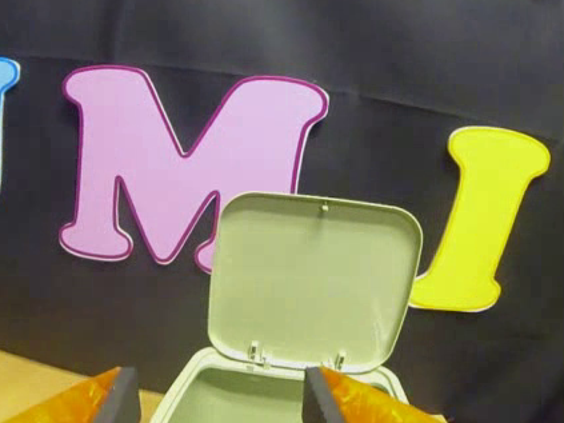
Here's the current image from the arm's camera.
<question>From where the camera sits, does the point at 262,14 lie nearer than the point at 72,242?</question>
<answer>Yep.</answer>
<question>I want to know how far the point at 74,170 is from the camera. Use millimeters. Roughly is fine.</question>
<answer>524 millimeters.</answer>
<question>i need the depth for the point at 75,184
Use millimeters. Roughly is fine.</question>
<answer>530 millimeters.</answer>
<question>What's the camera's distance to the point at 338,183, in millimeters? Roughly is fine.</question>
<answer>528 millimeters.</answer>
